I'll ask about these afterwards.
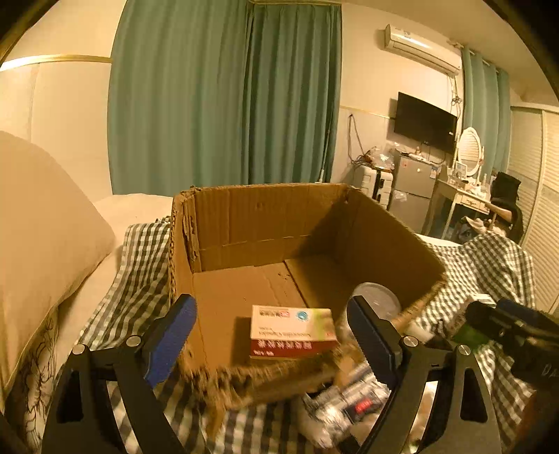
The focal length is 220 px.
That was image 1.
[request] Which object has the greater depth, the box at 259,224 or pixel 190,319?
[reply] The box at 259,224
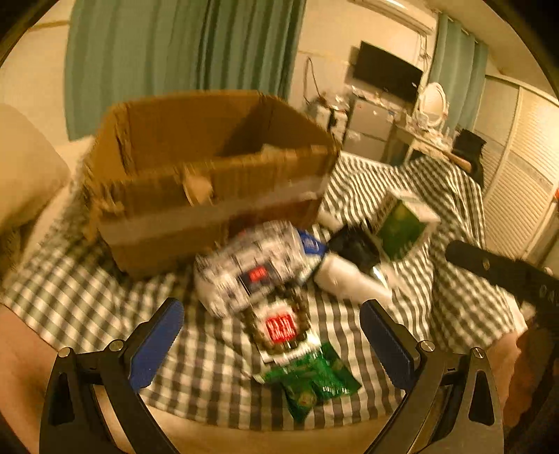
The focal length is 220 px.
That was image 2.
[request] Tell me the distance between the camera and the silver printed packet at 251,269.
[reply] 21.0 cm
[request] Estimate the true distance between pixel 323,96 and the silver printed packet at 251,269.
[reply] 188.4 cm
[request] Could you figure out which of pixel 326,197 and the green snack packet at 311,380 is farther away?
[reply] Pixel 326,197
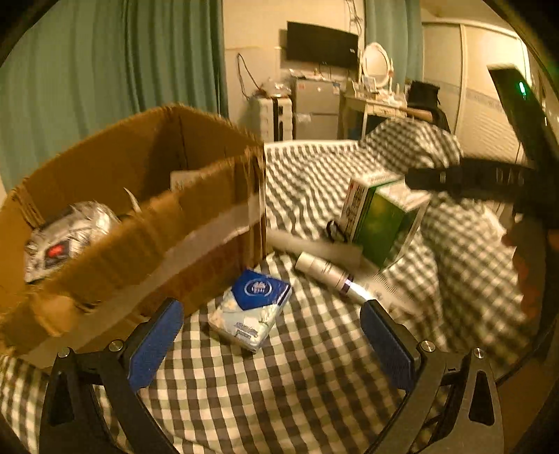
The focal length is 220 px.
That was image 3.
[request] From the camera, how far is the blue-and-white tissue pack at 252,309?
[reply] 18.4 cm
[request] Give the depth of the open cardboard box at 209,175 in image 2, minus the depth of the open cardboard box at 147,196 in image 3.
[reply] -15.6 cm
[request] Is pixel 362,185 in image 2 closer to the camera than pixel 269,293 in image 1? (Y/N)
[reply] N
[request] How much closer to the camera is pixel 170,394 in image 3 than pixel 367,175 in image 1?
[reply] 139.7 cm
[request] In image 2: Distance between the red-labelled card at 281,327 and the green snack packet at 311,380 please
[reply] 7.2 cm
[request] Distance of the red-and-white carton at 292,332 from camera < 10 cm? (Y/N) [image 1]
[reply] N
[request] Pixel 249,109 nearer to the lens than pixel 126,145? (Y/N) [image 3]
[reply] N
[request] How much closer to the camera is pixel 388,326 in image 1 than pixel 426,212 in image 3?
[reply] 21.2 cm
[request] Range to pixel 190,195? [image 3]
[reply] 11.2 cm
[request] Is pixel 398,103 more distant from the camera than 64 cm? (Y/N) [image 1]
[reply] Y
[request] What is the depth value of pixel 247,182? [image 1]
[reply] 220.8 cm
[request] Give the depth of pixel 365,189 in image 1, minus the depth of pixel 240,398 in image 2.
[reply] 143.7 cm
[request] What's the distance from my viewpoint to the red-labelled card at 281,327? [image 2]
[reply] 21.0 cm
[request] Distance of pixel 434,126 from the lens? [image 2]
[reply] 157.9 cm
